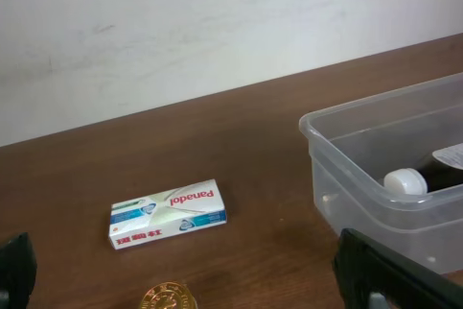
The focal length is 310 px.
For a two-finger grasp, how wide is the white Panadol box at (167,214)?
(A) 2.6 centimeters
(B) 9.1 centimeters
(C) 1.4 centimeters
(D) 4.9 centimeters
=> D
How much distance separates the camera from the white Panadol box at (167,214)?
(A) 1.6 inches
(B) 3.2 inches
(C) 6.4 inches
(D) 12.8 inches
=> D
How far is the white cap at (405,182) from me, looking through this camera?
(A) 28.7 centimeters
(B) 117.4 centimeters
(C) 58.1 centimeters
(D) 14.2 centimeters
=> A
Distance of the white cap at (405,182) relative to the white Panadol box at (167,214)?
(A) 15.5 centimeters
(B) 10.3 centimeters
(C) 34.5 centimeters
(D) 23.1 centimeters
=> D
